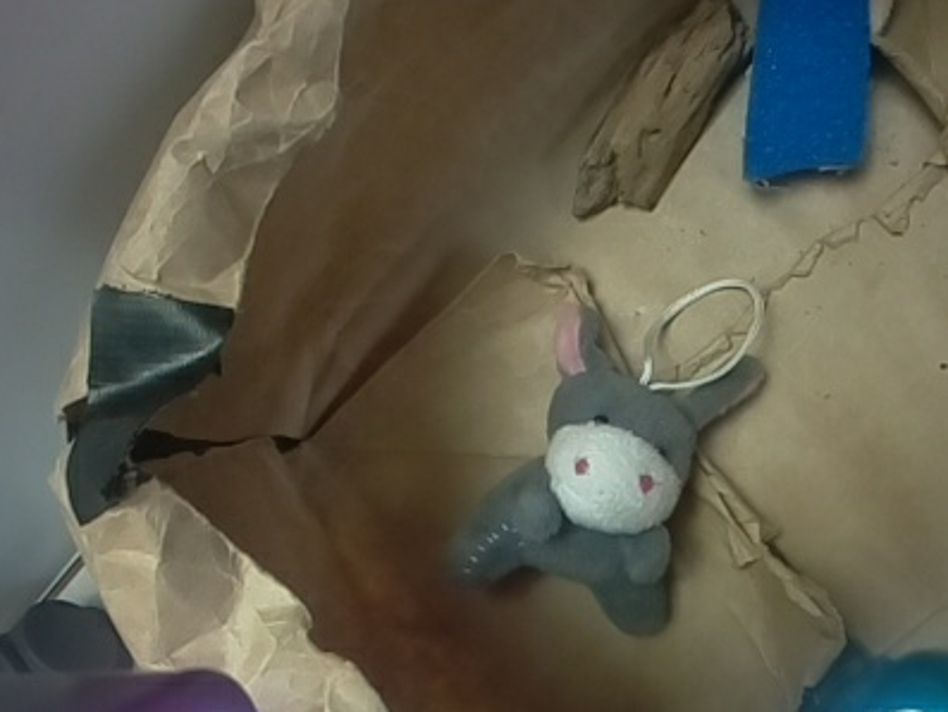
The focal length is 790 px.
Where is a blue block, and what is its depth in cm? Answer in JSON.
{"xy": [808, 29], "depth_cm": 18.1}
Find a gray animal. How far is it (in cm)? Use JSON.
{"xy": [600, 483], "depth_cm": 18.3}
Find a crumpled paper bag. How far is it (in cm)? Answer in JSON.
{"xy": [242, 225], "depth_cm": 14.9}
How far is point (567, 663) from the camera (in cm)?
22.3
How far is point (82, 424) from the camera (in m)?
0.138
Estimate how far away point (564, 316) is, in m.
0.208
